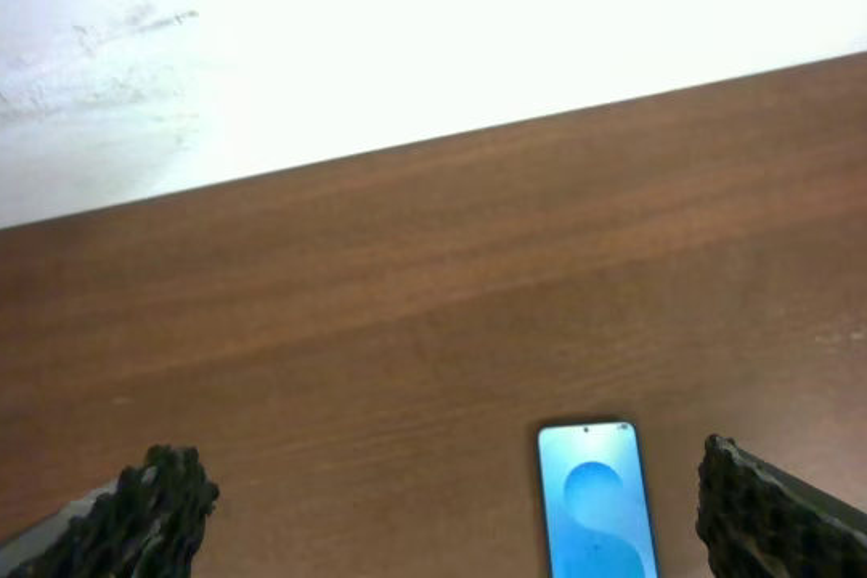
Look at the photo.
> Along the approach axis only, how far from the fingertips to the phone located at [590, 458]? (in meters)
0.217 m
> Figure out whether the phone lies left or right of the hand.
right
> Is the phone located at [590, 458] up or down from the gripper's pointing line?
down
